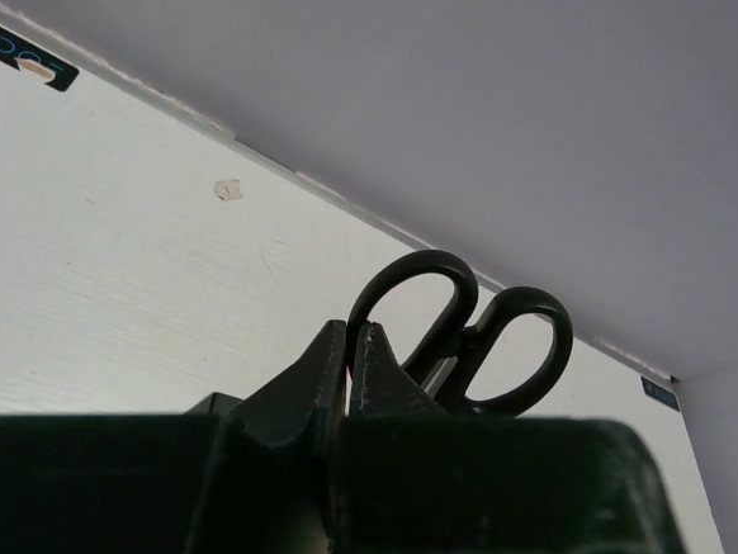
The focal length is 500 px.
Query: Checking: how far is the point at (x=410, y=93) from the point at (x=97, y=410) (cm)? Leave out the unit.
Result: 37.2
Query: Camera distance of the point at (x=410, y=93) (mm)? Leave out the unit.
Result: 473
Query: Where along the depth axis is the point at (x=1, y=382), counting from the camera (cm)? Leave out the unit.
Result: 30.4
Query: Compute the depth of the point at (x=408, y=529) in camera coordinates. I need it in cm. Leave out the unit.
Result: 3.0
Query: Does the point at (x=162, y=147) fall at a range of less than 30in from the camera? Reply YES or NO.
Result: YES
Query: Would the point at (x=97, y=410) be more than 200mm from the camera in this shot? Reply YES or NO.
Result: YES
